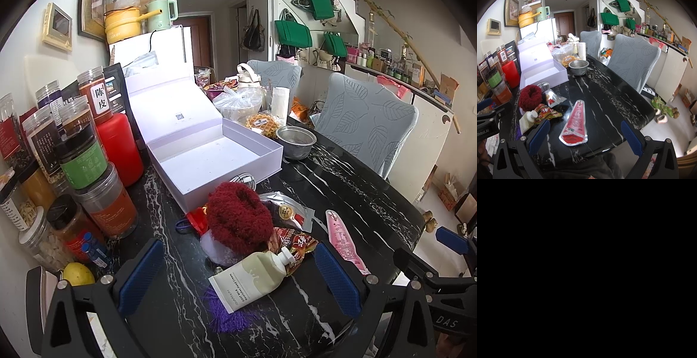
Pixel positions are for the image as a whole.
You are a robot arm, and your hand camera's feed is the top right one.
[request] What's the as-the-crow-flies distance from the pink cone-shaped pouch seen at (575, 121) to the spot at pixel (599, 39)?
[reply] The distance is about 30.0 inches.
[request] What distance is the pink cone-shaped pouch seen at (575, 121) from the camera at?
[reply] The depth is 8.7 inches.
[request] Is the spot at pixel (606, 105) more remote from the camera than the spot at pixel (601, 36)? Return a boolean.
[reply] false
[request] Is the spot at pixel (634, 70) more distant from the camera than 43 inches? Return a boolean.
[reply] false
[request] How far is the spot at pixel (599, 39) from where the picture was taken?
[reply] About 28.1 inches.
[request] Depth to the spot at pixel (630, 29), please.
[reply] 70.2 inches.
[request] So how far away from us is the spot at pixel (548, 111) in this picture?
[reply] Maybe 8.4 inches.
